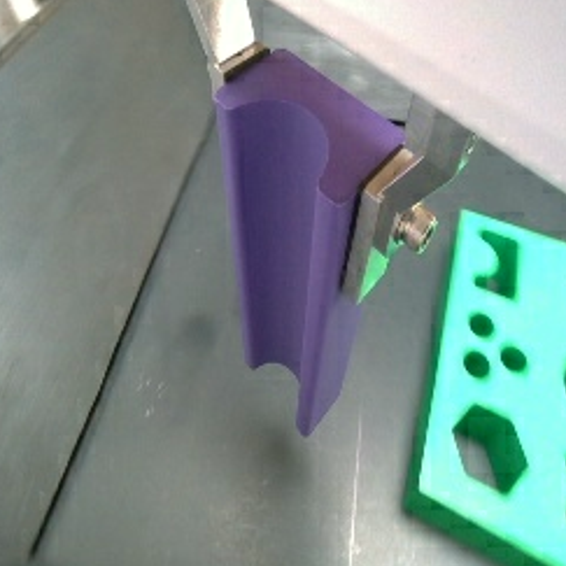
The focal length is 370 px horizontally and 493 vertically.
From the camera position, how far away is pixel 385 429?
1.086 feet

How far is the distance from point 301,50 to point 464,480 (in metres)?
0.474

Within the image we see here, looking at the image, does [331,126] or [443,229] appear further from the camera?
[443,229]

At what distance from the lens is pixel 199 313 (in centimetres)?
39.4

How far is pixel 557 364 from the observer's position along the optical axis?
30.1cm

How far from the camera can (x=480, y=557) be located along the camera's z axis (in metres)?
0.282

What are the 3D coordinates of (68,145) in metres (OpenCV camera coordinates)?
(-0.230, -0.111, 0.384)

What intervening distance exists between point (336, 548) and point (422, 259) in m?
0.251

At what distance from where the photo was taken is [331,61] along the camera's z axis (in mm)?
537

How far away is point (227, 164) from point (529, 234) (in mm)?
343

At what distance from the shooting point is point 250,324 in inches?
8.93

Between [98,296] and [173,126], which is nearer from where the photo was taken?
[98,296]

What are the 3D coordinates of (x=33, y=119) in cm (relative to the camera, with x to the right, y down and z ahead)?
(-25.5, -12.5, 36.5)

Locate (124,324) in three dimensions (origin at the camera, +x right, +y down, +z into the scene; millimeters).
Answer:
(-167, 33, 379)

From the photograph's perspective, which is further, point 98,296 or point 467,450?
point 98,296

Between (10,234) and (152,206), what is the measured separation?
0.490ft

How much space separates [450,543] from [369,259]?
0.818 feet

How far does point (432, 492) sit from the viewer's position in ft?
0.849

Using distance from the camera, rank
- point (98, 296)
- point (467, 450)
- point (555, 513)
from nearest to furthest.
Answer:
1. point (555, 513)
2. point (467, 450)
3. point (98, 296)

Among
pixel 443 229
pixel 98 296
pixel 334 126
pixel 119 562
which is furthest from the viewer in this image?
pixel 443 229

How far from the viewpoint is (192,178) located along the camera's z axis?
0.494 metres

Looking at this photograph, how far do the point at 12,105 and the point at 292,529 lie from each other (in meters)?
0.400

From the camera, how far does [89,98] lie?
16.32 inches
